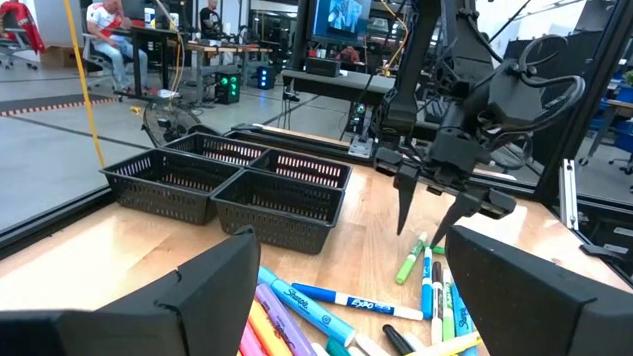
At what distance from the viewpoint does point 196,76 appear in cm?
374.4

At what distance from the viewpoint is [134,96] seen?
3.76 meters

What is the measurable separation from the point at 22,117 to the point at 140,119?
99.7 cm

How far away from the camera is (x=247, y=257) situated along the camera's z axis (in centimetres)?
9.2

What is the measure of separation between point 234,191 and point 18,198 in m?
2.17

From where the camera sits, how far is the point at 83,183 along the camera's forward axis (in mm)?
2146

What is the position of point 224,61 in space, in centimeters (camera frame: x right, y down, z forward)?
(-123.1, -156.0, 435.6)

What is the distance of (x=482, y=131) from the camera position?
39.1cm

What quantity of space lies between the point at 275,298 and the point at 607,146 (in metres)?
5.74

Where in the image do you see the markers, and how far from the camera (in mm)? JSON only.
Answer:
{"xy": [332, 324], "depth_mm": 281}

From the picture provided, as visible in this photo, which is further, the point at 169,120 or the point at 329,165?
the point at 169,120

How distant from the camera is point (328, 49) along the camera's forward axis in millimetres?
1159

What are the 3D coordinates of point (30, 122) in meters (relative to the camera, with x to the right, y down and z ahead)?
(-2.676, -0.519, 3.039)

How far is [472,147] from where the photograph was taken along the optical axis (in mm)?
374

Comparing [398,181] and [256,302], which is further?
[398,181]

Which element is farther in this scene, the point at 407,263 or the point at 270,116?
the point at 270,116

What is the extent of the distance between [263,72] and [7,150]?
303.9 cm

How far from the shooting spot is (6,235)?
13.11 inches
